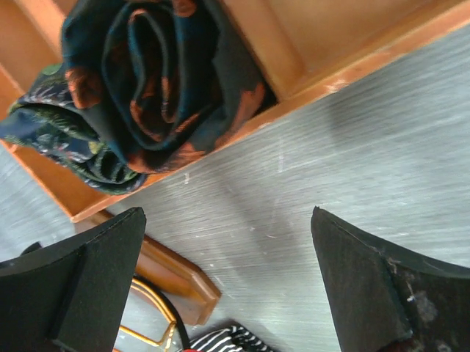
To reach the gold hook at x=137, y=285, does the striped cloth at x=233, y=339 need to go left or right, judging by the image? Answer: Left.
If the robot picked up the gold hook at x=137, y=285, which way would it have to carry it in the image to reach the striped cloth at x=233, y=339, down or up? Answer: Down.
